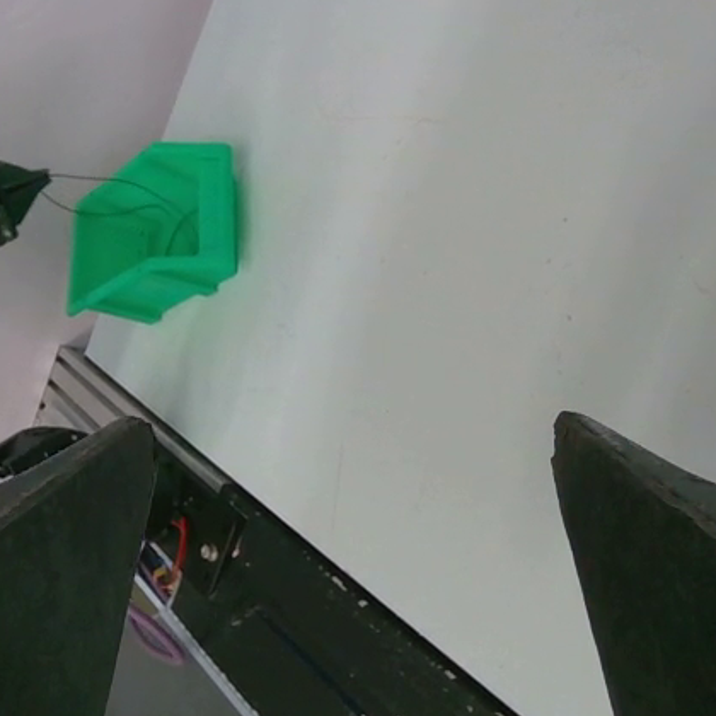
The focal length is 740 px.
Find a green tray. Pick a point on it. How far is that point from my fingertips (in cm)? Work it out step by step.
Where the fingertips would meet: pixel (353, 427), depth ≈ 14.9 cm
Green tray: pixel (155, 224), depth ≈ 74.0 cm
Ahead = object depth - fingertip depth = 74.0 - 14.9 = 59.1 cm
Right of the fingertips ≈ -20.1 cm
Down from the fingertips ≈ -13.6 cm
Total distance = √(ahead² + right² + down²) = √(59.1² + (-20.1)² + (-13.6)²) = 63.9 cm
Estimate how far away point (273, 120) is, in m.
0.656
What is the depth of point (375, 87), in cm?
57.0
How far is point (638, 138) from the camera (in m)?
0.408
